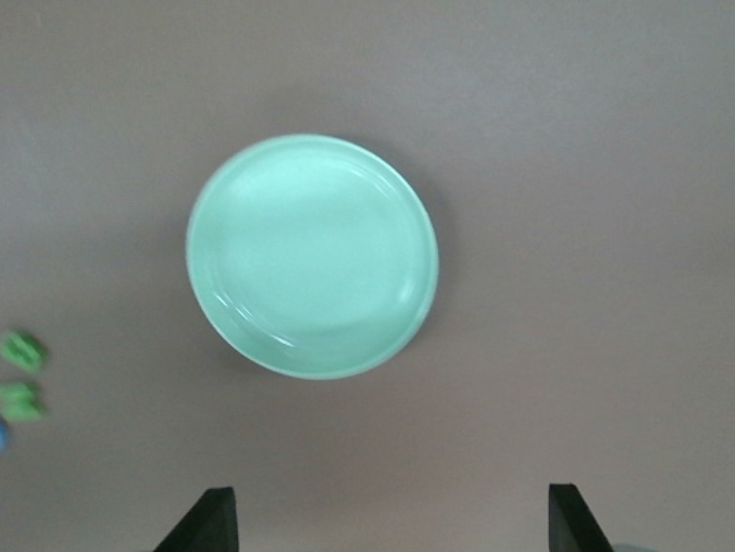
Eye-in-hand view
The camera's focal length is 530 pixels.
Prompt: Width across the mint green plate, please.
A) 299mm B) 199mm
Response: B

